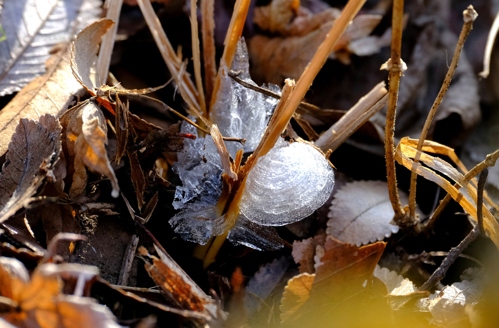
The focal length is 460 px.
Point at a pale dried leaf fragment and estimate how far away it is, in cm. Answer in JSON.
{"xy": [87, 145], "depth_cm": 15.5}
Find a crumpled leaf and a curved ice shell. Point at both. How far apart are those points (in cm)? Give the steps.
Crumpled leaf: at (336, 288), depth ≈ 16.9 cm
Curved ice shell: at (286, 184), depth ≈ 16.4 cm
Offset in the image plane ≈ 4.3 cm
Depth offset = 16.9 - 16.4 = 0.5 cm
Distance = √(offset in the image plane² + depth offset²) = √(4.3² + 0.5²) = 4.3 cm
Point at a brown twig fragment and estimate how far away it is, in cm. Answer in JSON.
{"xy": [438, 99], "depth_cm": 16.5}
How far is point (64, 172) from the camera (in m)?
0.166
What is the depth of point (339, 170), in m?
0.235
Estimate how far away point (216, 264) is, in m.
0.188
